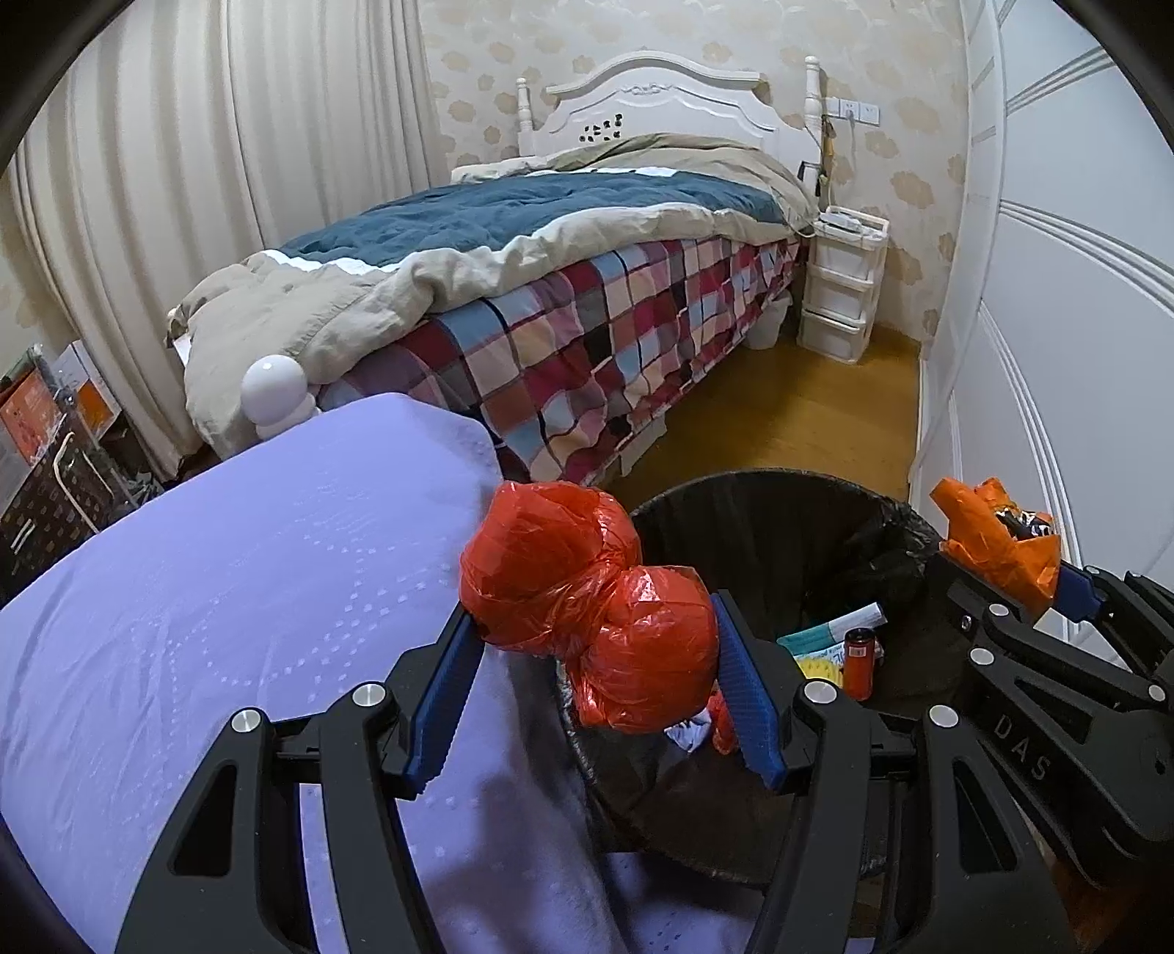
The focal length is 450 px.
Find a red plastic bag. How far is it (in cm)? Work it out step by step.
Position in the image: (646, 674)
Edge pixels: (585, 649), (717, 649)
Span in pixels = 717 - 585 = 132 px
Physical span ≈ 3.0 cm
Distance from the camera = focal length · physical span / span in pixels = 450 · 3.0 / 132 = 10.2 cm
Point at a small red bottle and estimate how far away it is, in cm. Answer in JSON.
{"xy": [858, 643], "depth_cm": 25.9}
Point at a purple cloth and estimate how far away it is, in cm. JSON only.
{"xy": [283, 577], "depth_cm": 17.6}
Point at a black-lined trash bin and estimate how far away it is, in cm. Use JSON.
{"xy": [805, 548], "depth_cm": 31.9}
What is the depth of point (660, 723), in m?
0.097
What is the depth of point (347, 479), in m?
0.223
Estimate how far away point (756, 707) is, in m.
0.073
